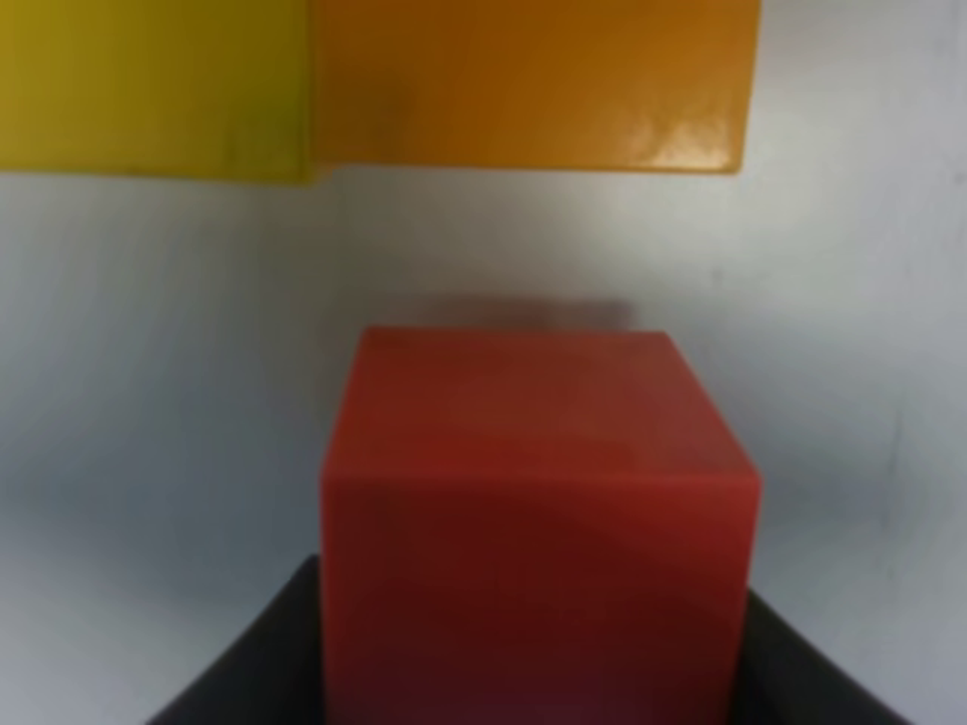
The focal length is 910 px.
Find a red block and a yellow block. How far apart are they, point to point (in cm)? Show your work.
Red block: at (535, 499), depth ~ 7.7 cm
Yellow block: at (150, 82), depth ~ 8.1 cm
Offset in the image plane ~ 4.9 cm
Depth offset = 8.1 - 7.7 = 0.4 cm
Distance = sqrt(offset in the image plane**2 + depth offset**2) = sqrt(4.9**2 + 0.4**2) = 4.9 cm
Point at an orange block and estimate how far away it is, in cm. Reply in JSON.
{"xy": [529, 82], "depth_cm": 7.9}
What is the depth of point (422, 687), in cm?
8.4
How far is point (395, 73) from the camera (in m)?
0.08
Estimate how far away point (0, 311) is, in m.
0.13
